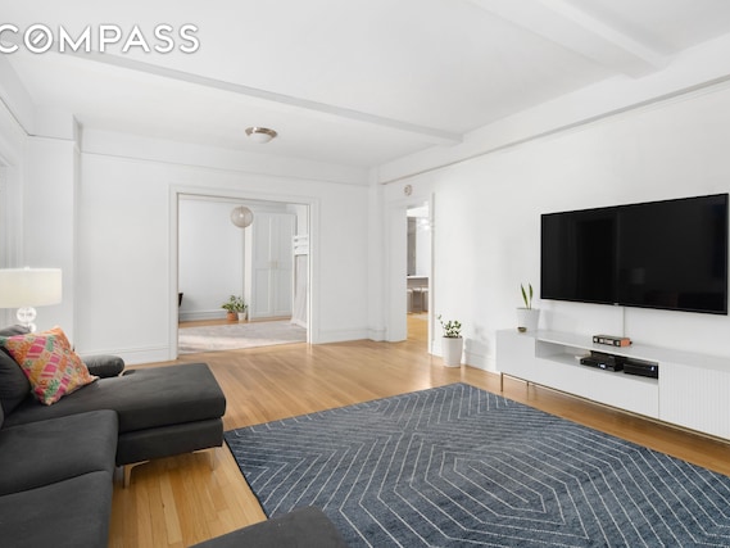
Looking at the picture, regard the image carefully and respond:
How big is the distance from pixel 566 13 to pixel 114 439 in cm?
330

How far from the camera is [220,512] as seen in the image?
2115 millimetres

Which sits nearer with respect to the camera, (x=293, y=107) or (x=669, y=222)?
(x=669, y=222)

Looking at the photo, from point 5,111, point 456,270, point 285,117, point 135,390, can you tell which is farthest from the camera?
point 456,270

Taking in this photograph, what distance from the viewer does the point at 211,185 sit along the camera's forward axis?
5.55 m

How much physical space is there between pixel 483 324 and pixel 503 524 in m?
3.00

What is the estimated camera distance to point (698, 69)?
9.31 ft

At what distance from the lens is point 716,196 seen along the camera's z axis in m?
2.76

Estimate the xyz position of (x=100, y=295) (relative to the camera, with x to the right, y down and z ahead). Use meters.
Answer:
(-3.02, 0.25, 4.97)

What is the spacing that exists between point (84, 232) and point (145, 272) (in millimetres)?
756

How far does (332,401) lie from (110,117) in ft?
12.1

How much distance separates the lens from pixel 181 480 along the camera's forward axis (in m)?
2.43

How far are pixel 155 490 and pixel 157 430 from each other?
0.31 m

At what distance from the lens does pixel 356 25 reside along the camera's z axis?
2.71 meters

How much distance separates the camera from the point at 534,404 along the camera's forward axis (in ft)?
11.7

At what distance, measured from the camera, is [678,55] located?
295 centimetres

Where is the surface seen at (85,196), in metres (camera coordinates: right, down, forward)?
(-3.15, -0.87, 4.89)

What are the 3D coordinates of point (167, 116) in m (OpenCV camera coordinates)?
(-2.01, -1.61, 4.40)

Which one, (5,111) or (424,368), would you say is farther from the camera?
(424,368)

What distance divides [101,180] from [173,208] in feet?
2.60

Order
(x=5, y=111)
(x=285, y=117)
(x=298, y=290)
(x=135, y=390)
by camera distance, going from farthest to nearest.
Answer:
1. (x=298, y=290)
2. (x=285, y=117)
3. (x=5, y=111)
4. (x=135, y=390)

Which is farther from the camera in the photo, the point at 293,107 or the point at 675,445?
the point at 293,107

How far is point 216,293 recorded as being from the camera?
933 cm
